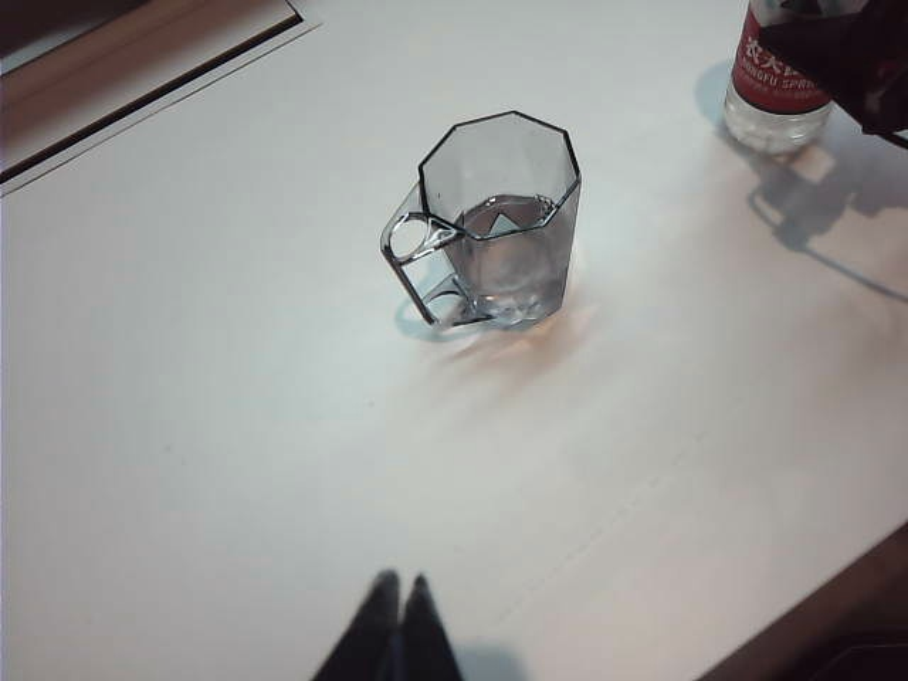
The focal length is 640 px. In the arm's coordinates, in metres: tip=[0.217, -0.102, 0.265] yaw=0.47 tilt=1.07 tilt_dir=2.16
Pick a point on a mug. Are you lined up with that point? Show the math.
Mug: at (501, 213)
Spot straight below the gripper: below the image
Error right in the image ≈ -0.013 m
Error up in the image ≈ 0.253 m
Image right, in the arm's axes = (cos(yaw), sin(yaw)) = (cos(0.47), sin(0.47)) = (0.892, 0.453)
Image up, in the arm's axes = (-sin(yaw), cos(yaw)) = (-0.453, 0.892)
Move = error right × image right + error up × image up = -0.013 × (0.892, 0.453) + 0.253 × (-0.453, 0.892) = (-0.126, 0.220) m
New position = tip + move = (0.217, -0.102) + (-0.126, 0.220) = (0.091, 0.118) m
Length of the move = √((-0.126)² + 0.220²) = 0.254 m
Lined up (within 0.02 m)? 0.254 ≥ 0.02, so no
